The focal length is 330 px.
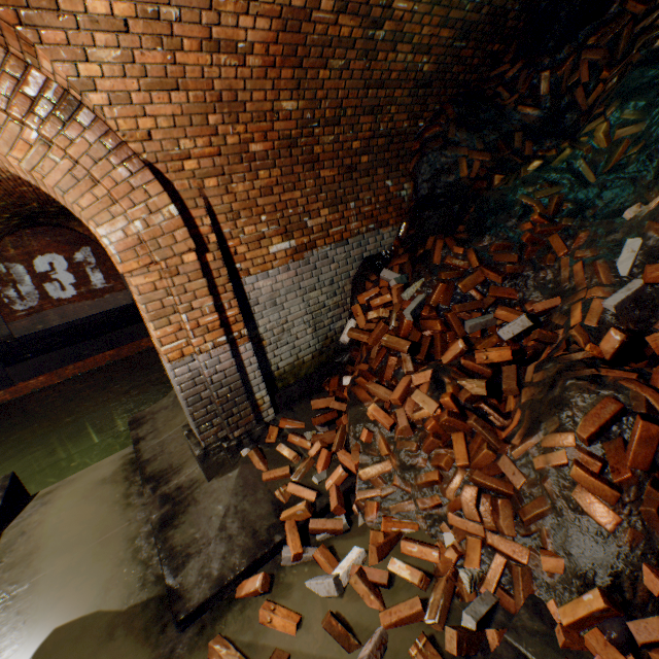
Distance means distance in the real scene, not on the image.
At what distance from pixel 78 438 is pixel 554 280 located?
1724 centimetres

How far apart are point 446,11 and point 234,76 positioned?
2.64m

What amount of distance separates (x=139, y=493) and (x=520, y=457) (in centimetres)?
441

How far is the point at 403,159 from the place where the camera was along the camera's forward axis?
16.3 ft

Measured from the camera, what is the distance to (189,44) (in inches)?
105

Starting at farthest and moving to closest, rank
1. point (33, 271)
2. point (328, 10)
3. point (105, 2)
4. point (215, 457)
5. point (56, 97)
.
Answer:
1. point (33, 271)
2. point (215, 457)
3. point (328, 10)
4. point (56, 97)
5. point (105, 2)

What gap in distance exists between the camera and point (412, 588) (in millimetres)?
2508

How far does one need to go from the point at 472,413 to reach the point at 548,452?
0.71m

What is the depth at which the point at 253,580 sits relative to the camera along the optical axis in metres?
2.76

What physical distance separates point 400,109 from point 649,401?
14.3ft

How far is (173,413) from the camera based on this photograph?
223 inches

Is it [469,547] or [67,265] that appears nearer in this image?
[469,547]

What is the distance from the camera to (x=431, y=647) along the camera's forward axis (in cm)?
210

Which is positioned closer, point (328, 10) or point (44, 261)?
point (328, 10)

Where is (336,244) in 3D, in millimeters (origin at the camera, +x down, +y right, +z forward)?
(-1195, 94, 4637)

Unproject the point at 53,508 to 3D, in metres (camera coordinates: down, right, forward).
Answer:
(2.37, -3.66, 4.36)

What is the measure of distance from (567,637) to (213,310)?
3672 mm

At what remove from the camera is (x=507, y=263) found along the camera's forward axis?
11.3 ft

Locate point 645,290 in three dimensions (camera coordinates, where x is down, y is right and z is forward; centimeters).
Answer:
(-30, 246, 257)

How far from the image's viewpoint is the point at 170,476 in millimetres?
4195

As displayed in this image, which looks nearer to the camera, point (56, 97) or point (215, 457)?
point (56, 97)

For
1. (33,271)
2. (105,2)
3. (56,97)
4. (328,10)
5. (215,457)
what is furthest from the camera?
(33,271)

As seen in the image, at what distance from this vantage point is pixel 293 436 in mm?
4027
